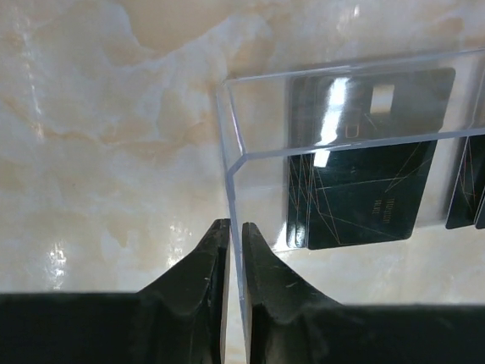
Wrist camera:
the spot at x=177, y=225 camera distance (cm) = 18
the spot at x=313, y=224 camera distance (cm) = 18
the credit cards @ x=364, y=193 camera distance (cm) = 17
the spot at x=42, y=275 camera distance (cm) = 18
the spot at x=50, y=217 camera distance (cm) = 16
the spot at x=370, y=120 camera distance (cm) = 16
